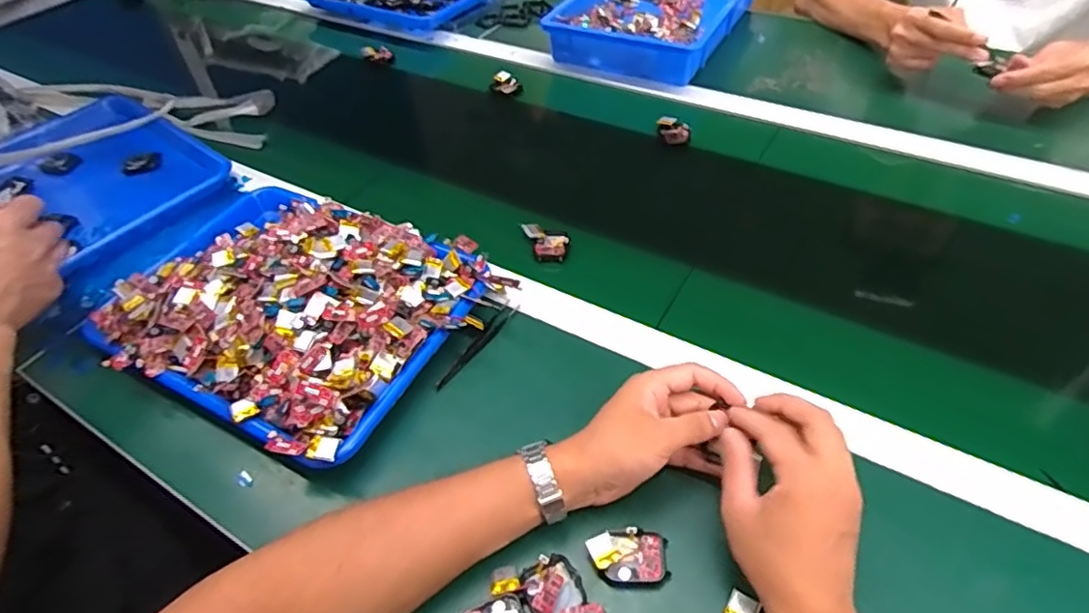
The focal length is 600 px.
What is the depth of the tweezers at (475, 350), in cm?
56.7
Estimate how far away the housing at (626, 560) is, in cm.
42.9
